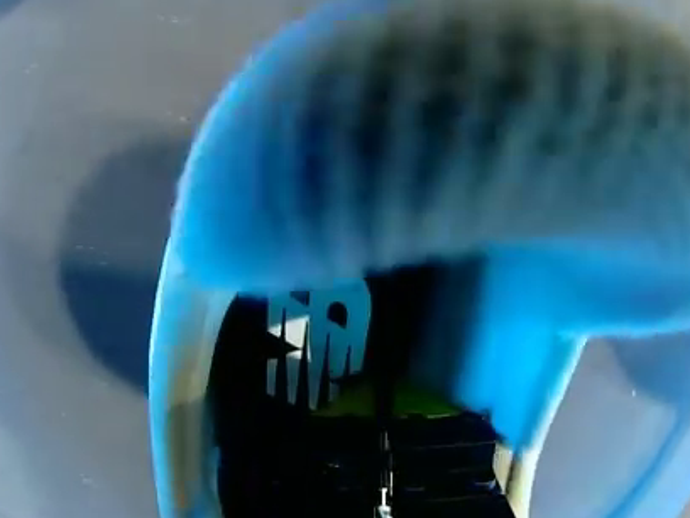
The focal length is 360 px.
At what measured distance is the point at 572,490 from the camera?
196mm

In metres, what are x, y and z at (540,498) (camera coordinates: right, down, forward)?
(0.135, 0.178, 0.187)

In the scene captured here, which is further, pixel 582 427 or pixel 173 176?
pixel 582 427

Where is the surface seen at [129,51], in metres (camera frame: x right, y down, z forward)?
(-0.085, -0.076, 0.100)

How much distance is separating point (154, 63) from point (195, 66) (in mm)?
17

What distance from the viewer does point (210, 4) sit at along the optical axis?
10.2 centimetres

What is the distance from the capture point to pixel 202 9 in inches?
4.03

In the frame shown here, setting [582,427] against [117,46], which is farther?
[582,427]

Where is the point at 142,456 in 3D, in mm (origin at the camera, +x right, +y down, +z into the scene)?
(-97, 92, 129)

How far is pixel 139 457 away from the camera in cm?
12.9

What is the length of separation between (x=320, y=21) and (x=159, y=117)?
0.224ft

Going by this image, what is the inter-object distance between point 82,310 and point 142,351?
0.102 ft

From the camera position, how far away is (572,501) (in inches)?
7.91

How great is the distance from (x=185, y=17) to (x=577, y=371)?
25.8 cm

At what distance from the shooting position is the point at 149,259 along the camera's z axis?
0.384 ft

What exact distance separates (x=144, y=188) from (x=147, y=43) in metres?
0.056

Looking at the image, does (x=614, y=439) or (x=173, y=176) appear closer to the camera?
(x=173, y=176)

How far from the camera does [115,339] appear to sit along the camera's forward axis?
0.119 metres

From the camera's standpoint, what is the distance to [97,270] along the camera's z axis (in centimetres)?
11.3

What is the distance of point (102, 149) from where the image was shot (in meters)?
0.106

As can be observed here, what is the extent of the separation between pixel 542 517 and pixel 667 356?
0.546 ft
